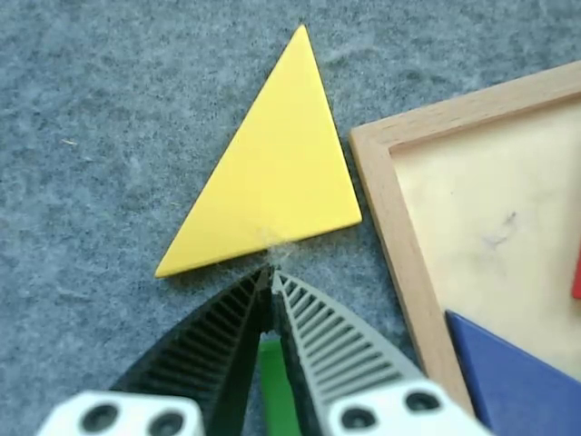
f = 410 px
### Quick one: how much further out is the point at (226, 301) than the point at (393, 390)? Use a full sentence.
The point at (226, 301) is more remote from the camera than the point at (393, 390) by 3.7 centimeters.

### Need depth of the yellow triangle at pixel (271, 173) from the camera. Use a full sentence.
The camera's distance to the yellow triangle at pixel (271, 173) comes out to 13.0 centimeters.

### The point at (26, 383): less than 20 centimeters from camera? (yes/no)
yes

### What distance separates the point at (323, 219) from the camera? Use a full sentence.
The range from the camera to the point at (323, 219) is 12.8 centimeters.

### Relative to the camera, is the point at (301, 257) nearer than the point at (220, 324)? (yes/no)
no

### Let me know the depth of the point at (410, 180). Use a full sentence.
Along the camera's viewing axis, the point at (410, 180) is 13.3 centimeters out.

